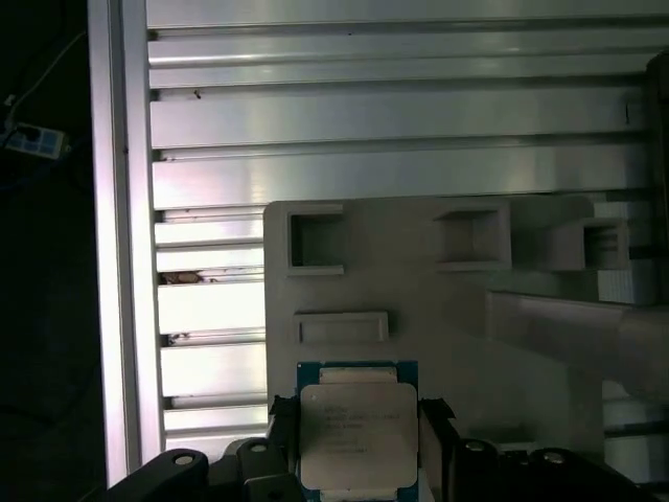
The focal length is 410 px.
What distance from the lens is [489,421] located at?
0.872ft

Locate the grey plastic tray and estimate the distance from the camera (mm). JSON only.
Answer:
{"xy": [439, 314], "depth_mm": 265}

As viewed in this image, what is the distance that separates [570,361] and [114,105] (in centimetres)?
29.9

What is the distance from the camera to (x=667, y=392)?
128mm

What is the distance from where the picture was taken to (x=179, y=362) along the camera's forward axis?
0.864 ft

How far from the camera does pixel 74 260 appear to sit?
105.1 centimetres

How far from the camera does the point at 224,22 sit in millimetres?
270

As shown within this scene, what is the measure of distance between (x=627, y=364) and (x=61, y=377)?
4.092 ft

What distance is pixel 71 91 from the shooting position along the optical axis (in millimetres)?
1065

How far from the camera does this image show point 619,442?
0.275 metres

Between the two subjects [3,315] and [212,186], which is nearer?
[212,186]

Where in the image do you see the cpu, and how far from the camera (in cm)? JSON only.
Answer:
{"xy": [359, 431], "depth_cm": 14.3}

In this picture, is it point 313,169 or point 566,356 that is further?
point 313,169

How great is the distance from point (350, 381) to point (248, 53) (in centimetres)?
22.5

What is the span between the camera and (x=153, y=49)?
267 millimetres

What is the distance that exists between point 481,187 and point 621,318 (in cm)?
14.9

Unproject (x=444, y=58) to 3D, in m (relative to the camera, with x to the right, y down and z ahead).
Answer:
(0.074, -0.133, 0.276)

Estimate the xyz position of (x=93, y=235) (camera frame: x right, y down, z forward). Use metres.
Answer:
(-0.618, -0.052, 1.053)

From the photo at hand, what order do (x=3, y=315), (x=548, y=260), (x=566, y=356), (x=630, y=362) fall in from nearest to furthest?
1. (x=630, y=362)
2. (x=566, y=356)
3. (x=548, y=260)
4. (x=3, y=315)
